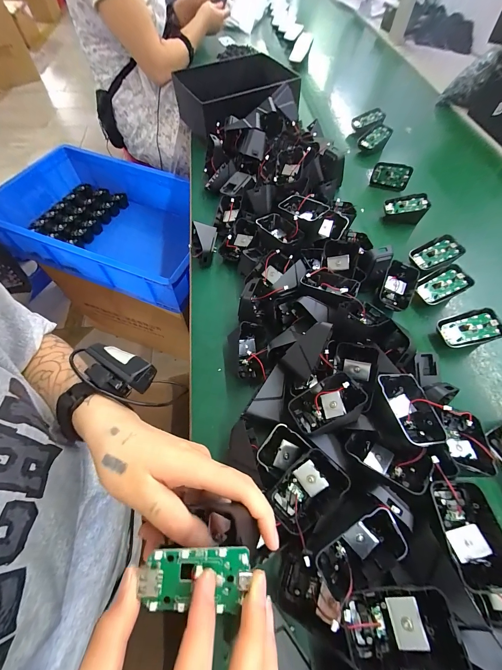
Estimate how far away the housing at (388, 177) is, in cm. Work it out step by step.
Edges: (371, 173), (409, 179)
Actual size ≈ 7.7 cm
Size in pixels = √((409 − 371)² + (179 − 173)²) = 38 px
Focal length ≈ 270 px
Depth = focal length × actual size ÷ size in pixels = 270 × 7.7 ÷ 38 = 54.7 cm
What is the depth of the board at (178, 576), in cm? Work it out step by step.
Edges: (138, 580), (250, 580)
Actual size ≈ 6.5 cm
Size in pixels = 250 − 138 = 112 px
Depth = focal length × actual size ÷ size in pixels = 270 × 6.5 ÷ 112 = 15.7 cm
